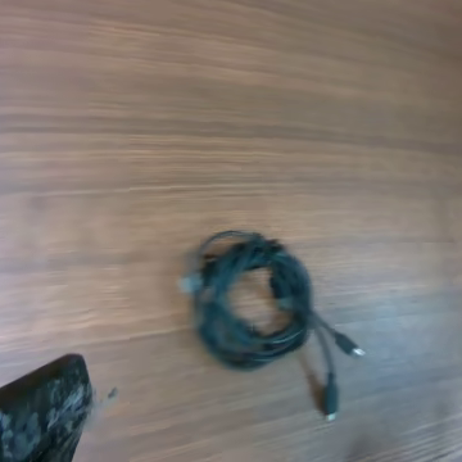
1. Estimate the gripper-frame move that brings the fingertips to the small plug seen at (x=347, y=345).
Go 1.8 inches to the right, 6.9 inches down and 8.3 inches forward.
